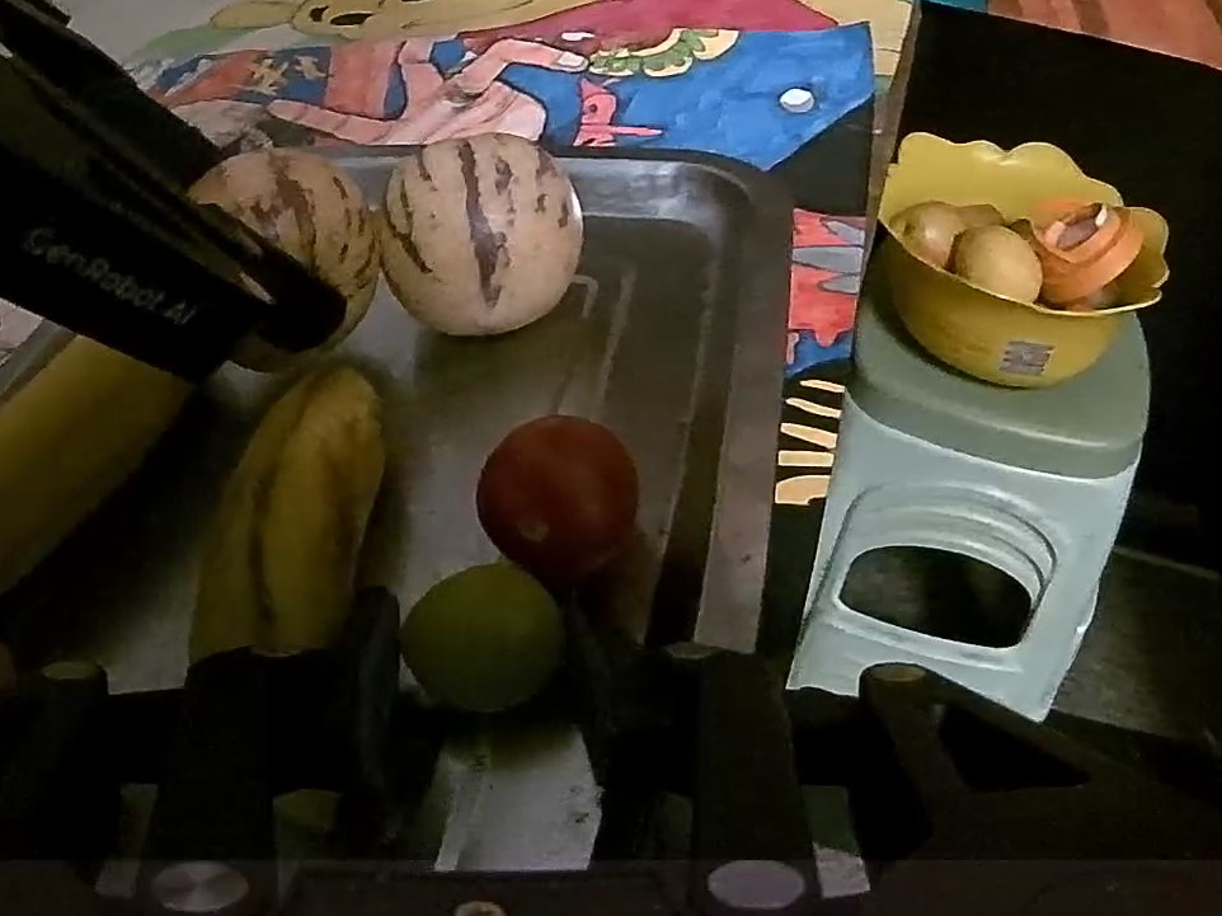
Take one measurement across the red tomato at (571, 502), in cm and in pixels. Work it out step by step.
Real span ≈ 2.9 cm
Opposite edges: (495, 450), (626, 540)
Span in the image = √((626 - 495)² + (540 - 450)²) = 159 px
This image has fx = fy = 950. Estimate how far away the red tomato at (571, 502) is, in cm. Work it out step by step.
Distance from the camera = focal length · real span / span in the image = 950 · 2.9 / 159 = 17.3 cm
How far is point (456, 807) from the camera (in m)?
0.148
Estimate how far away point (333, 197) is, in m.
0.217
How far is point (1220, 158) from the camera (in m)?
0.589
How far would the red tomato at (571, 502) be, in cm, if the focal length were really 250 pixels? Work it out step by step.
Distance from the camera = focal length · real span / span in the image = 250 · 2.9 / 159 = 4.6 cm
